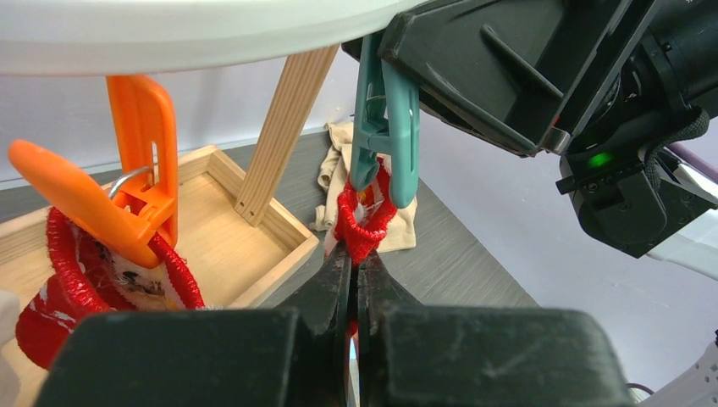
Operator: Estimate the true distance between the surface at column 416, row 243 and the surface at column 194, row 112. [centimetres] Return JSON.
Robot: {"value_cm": 46.9}
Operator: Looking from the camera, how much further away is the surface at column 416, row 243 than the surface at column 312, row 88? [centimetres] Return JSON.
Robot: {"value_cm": 32.8}
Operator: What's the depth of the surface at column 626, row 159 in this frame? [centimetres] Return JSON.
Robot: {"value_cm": 21.8}
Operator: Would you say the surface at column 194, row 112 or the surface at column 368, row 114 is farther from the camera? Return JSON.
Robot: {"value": "surface at column 194, row 112"}
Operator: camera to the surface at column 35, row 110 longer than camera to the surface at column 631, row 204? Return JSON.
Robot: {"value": true}
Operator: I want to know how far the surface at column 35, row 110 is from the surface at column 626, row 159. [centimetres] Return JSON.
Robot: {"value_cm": 59.3}
